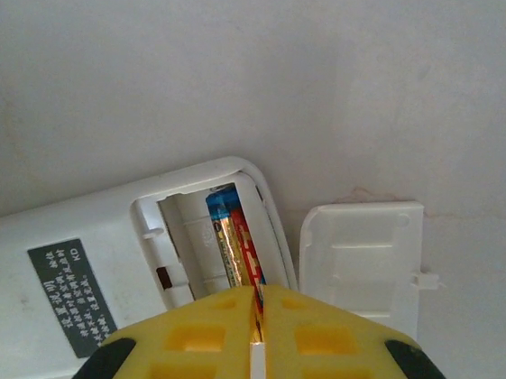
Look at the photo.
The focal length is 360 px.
Along its own axes, the gripper should go toward the white battery lid at (359, 248) by 1.2 in right and 0.2 in up.
The approach depth from the fingertips to the white battery lid at (359, 248) is about 0.6 in.
